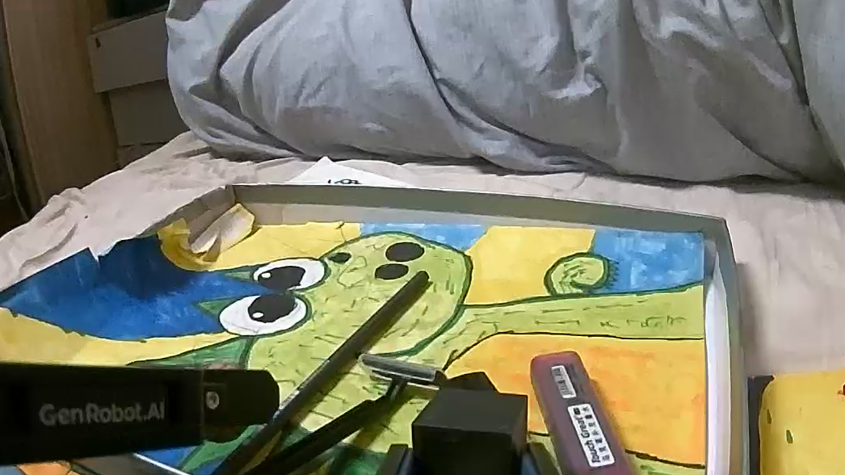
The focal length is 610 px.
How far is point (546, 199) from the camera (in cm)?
36.1
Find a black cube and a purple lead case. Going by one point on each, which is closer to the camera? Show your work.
Black cube: at (470, 456), depth ≈ 14.4 cm
Purple lead case: at (575, 416), depth ≈ 21.3 cm
Compare the depths: 14.4 < 21.3
Closer to the camera: black cube
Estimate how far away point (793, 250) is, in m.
0.351
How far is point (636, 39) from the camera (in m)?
0.406
